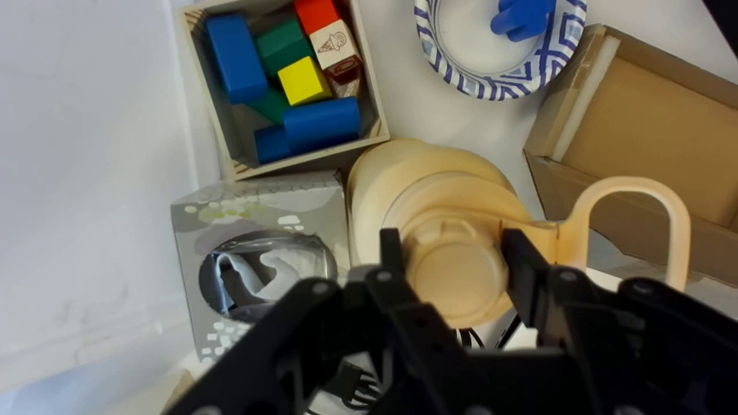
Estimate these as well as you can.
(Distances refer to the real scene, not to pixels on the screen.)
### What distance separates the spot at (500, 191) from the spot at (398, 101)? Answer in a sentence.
That's roughly 9.6 inches.

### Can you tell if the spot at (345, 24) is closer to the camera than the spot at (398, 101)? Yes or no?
Yes

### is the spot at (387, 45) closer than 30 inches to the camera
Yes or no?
Yes

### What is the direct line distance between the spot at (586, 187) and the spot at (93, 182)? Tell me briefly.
About 16.3 inches.

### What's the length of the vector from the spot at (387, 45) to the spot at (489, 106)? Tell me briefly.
Somewhere around 4.6 inches.

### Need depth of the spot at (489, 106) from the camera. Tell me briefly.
Roughly 16.5 inches from the viewpoint.

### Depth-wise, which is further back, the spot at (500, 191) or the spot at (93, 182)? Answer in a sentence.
The farther one is the spot at (93, 182).

